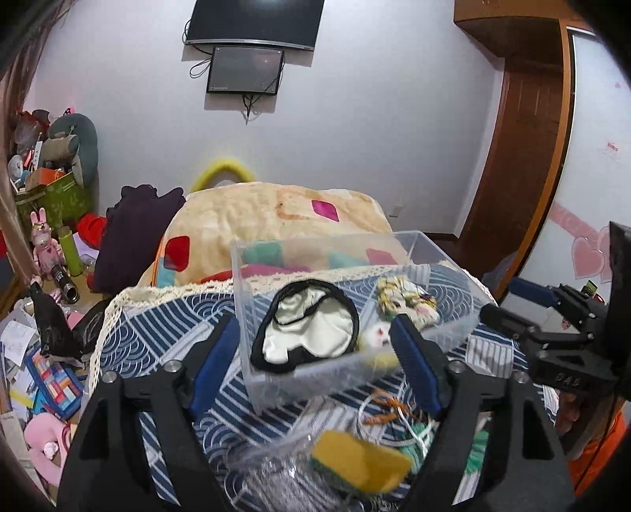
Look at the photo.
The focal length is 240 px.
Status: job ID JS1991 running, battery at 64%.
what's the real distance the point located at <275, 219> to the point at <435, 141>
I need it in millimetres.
1639

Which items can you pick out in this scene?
There is a clear plastic bin, a black and white eye-mask-like item, a yellow sponge-like block, a folded cream blanket, a dark pillow, a pink rabbit toy and a wall-mounted screen.

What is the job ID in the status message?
The job ID is JS1991.

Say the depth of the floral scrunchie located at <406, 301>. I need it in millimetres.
286

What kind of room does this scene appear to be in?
It appears to be a bedroom, with a blue patterned cover spread in the foreground.

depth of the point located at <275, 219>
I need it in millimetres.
650

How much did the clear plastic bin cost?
The photo doesn't show a price for the bin, so I can't tell.

